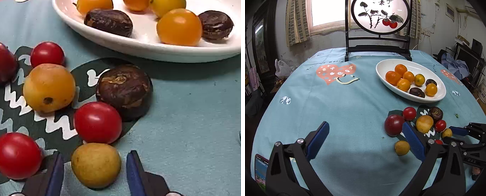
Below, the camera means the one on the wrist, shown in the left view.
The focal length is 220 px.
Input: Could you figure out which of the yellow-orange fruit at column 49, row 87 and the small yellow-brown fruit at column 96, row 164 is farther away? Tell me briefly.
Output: Farther: the yellow-orange fruit
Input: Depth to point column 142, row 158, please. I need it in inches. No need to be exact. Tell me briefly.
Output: About 5 in from the camera.
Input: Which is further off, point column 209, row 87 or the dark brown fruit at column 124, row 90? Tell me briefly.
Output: I think point column 209, row 87.
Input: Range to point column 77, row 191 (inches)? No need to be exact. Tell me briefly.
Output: It's 5 in away.
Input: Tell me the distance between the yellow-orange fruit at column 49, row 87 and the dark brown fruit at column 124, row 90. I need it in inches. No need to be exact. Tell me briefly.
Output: About 2 in.
